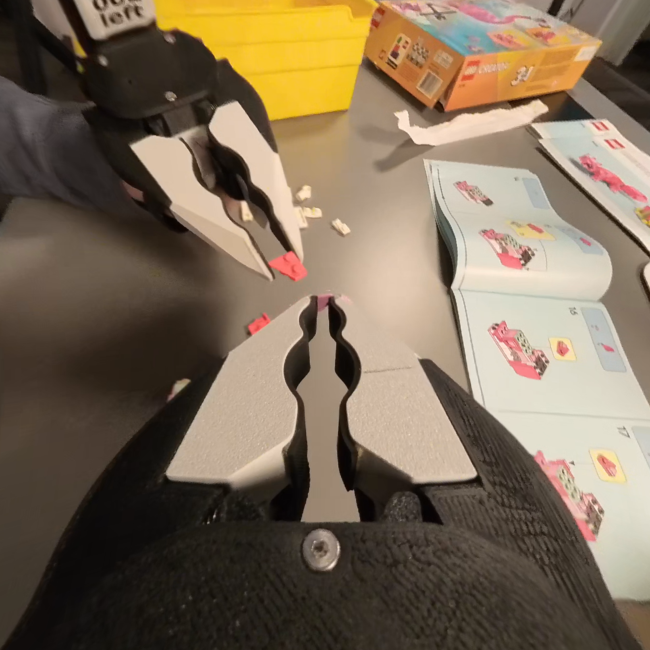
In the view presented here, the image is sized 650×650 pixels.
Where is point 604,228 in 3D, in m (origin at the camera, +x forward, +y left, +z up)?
(0.329, -0.284, 0.098)

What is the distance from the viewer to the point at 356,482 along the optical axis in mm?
74

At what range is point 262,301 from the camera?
246mm

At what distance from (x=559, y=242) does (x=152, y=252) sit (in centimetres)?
34.0

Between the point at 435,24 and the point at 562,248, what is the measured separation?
36.6cm

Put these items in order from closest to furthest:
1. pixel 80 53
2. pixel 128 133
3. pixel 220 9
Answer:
pixel 128 133, pixel 80 53, pixel 220 9

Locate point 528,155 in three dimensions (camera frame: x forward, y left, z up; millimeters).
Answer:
(393, -246, 207)

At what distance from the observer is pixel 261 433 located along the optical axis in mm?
73

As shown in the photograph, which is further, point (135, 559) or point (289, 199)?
point (289, 199)

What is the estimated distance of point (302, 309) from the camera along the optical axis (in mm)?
122

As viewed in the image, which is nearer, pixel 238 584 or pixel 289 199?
pixel 238 584

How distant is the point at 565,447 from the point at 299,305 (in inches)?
7.86

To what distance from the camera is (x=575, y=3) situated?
255.4 cm

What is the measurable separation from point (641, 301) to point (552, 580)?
1.099 ft

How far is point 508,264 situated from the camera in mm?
259

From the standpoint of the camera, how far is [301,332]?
10.8cm

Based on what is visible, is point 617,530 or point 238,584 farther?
point 617,530

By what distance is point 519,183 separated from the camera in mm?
359

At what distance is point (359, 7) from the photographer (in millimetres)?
349

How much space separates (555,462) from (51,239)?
403mm

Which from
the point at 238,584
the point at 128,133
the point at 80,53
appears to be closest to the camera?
the point at 238,584

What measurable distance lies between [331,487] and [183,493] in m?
0.14

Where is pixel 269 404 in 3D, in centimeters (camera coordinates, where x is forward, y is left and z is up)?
(8.1, 1.4, -2.0)
